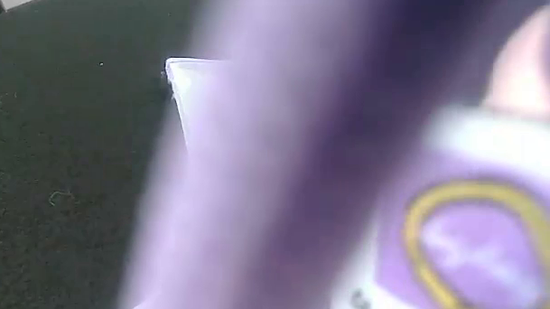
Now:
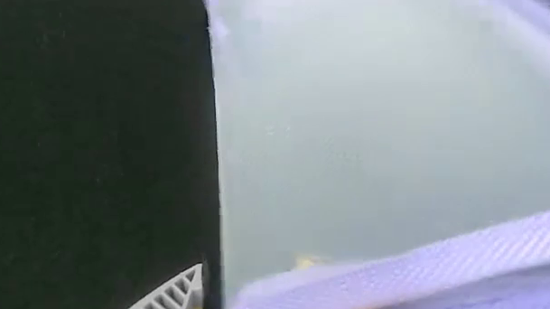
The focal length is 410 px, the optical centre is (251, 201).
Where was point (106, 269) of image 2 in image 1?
[70, 276]
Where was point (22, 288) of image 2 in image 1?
[1, 302]
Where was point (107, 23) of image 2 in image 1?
[56, 82]
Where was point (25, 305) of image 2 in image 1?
out of view
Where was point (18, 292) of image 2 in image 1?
out of view
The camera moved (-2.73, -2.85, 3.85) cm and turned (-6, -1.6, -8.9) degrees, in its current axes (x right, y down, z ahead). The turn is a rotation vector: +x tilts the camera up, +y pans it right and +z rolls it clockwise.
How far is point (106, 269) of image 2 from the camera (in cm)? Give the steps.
Match in image 1: (70, 276)
Lens distortion: small
With the camera's turn undone = (70, 276) rotated by (6, 1.6, 8.9) degrees = (79, 205)
Parallax in y = 205 - 269 = -64 px
Pixels from centre = 205 - 201 = 4 px
Depth = (focal length · move down - pixels from centre · move ahead) / parallax = (410 · (-2.85) - 4 · 3.85) / (-64) = (-1168.5 - 15.4) / (-64) = -1183.9 / (-64) = 18.5 cm
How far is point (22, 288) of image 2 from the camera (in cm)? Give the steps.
Match in image 1: (1, 302)
Lens distortion: small
With the camera's turn undone = (1, 302) rotated by (6, 1.6, 8.9) degrees = (11, 219)
Parallax in y = 219 - 288 = -69 px
Pixels from centre = 219 - 201 = 18 px
Depth = (focal length · move down - pixels from centre · move ahead) / parallax = (410 · (-2.85) - 18 · 3.85) / (-69) = (-1168.5 - 69.3) / (-69) = -1237.8 / (-69) = 17.9 cm
